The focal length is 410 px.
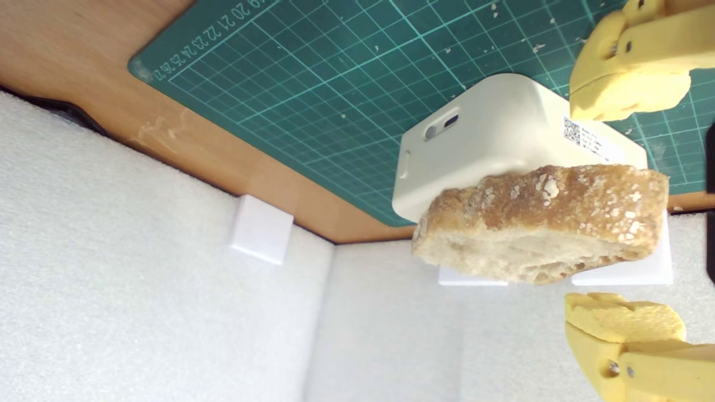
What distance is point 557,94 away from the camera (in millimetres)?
238

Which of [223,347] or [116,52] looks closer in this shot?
[116,52]

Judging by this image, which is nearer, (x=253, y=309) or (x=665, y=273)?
(x=665, y=273)

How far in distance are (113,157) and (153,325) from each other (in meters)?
0.163

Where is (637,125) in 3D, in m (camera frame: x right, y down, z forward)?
(0.175, -0.052, 0.248)

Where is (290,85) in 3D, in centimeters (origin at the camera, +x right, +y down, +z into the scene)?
(-3.6, -8.4, 27.4)

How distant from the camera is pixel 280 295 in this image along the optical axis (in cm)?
50.9

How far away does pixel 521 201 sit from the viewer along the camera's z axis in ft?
0.639

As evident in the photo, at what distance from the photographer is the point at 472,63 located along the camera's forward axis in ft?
0.750

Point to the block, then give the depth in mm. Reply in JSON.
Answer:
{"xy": [492, 139], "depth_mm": 218}

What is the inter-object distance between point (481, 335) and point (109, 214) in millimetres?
373

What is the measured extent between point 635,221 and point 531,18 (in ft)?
0.339

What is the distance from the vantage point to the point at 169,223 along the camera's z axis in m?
0.420

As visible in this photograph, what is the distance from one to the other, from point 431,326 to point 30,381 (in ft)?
1.202

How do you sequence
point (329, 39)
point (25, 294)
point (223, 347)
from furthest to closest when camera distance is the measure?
point (223, 347) > point (25, 294) > point (329, 39)

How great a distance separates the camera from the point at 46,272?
1.122ft

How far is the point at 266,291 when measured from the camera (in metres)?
0.495

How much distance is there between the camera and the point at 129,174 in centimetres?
39.7
